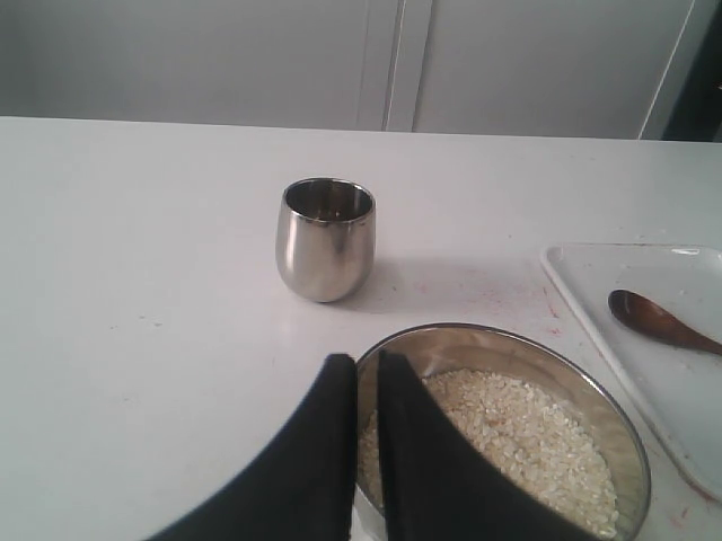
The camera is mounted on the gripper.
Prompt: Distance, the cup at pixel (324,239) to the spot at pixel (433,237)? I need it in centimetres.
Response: 18.4

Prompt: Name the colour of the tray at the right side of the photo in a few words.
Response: White

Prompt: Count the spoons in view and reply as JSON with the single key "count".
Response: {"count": 1}

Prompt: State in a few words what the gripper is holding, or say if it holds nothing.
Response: Nothing between its jaws

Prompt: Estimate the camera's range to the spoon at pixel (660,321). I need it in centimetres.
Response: 47.0

